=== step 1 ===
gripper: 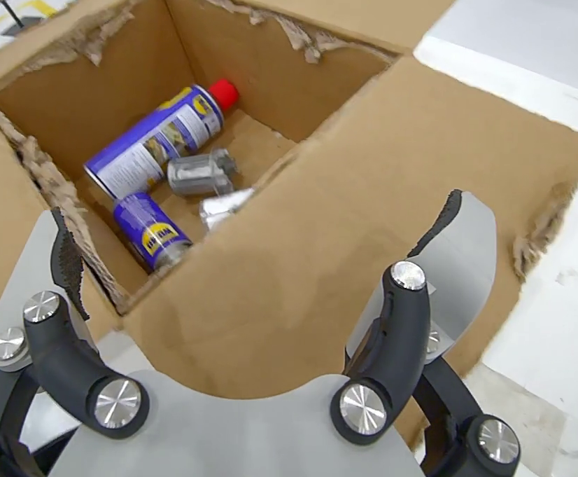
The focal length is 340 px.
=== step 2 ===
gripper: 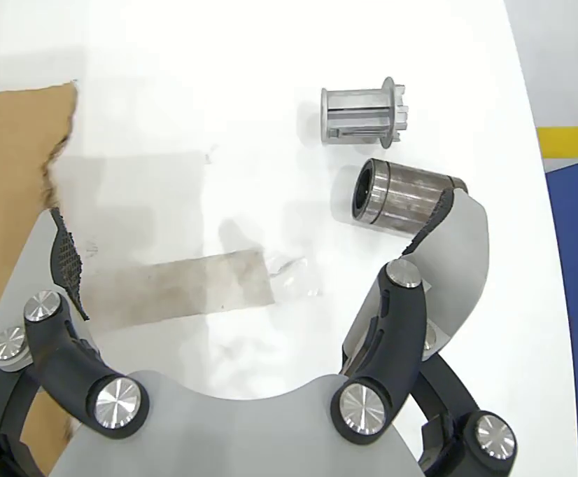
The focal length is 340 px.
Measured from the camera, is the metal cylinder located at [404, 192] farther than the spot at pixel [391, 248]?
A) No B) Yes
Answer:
A) No
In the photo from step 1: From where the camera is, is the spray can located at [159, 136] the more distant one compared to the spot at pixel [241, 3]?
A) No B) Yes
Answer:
B) Yes
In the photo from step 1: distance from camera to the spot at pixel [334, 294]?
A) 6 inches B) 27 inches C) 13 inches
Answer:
A) 6 inches
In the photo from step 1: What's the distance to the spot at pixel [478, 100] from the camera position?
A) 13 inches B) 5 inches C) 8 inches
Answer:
C) 8 inches
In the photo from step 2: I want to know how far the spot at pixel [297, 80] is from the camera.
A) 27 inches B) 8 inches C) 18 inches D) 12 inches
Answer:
D) 12 inches
